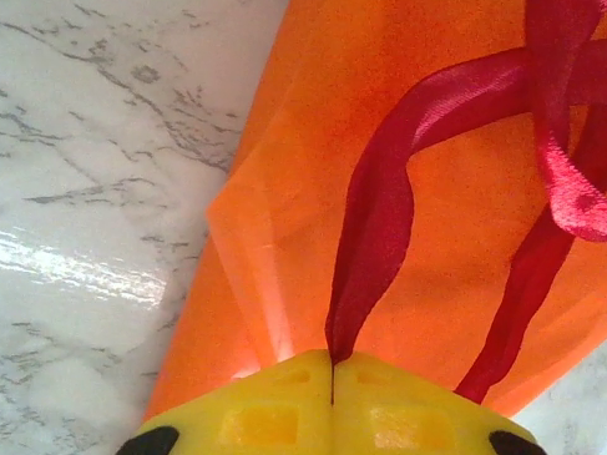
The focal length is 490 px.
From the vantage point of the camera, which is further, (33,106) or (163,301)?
(163,301)

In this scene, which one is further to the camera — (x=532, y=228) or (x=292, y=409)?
(x=532, y=228)

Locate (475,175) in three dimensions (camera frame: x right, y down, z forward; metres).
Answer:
(0.052, -0.016, 0.145)

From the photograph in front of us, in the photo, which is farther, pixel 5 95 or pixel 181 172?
pixel 181 172

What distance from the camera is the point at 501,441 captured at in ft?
0.20

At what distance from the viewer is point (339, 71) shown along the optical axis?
0.12 m

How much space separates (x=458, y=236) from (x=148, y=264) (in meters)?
0.09

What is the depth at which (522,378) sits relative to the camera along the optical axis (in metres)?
0.17

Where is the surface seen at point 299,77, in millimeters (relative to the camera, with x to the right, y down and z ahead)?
(-1, -37, 120)

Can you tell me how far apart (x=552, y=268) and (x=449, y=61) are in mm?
77

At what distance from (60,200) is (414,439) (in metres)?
0.10

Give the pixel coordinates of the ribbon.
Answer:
[380, 205]

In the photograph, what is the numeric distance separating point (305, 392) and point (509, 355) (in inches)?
4.43

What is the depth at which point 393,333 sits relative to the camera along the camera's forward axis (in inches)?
6.00

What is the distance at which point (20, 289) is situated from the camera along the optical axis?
0.430ft

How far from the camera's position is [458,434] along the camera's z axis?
0.06 meters

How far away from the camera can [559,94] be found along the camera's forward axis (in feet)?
0.47

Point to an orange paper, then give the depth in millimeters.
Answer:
[305, 117], 124 millimeters

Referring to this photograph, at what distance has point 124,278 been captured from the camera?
0.460 feet
